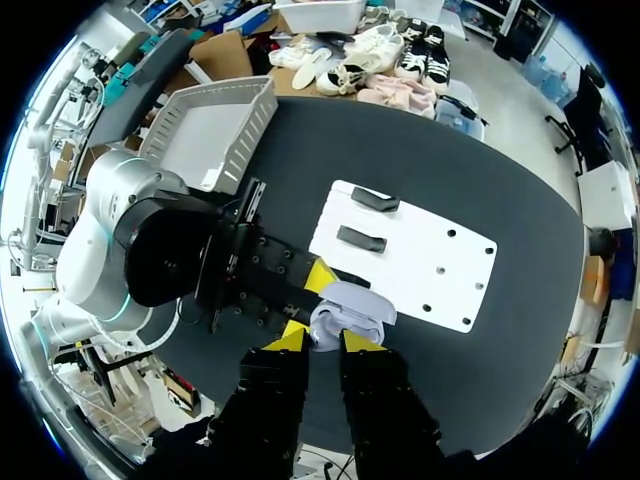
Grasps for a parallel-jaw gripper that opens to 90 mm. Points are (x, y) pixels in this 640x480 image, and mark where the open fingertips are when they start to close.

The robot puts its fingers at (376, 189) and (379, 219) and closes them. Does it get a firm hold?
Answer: Yes

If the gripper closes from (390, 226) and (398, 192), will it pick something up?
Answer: Yes

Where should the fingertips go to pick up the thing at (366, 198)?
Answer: [[369, 216], [378, 190]]

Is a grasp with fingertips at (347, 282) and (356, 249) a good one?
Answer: No

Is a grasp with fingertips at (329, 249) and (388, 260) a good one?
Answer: No

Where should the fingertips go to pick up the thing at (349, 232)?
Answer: [[356, 254], [365, 227]]

